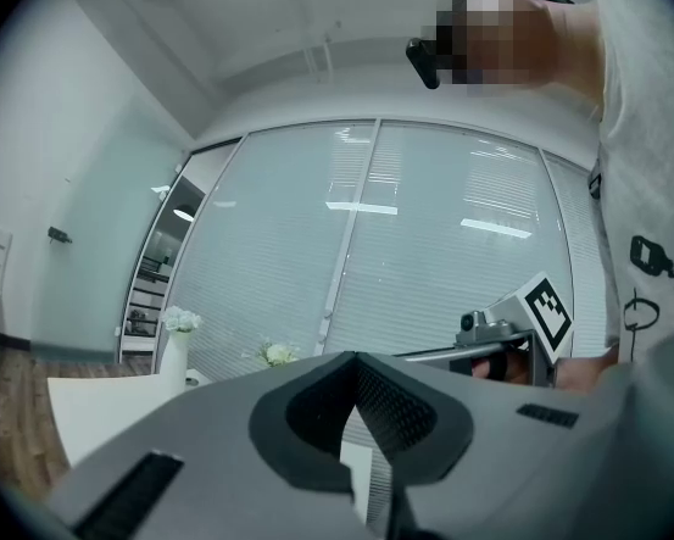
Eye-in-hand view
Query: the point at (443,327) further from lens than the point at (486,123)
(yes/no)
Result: No
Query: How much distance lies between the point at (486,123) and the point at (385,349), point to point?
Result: 145.1 cm
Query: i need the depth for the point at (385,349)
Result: 60.4 cm
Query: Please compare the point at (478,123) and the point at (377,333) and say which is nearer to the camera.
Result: The point at (377,333)
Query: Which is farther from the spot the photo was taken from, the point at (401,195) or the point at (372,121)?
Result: The point at (372,121)
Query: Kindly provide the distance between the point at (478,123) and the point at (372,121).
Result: 68.6 cm
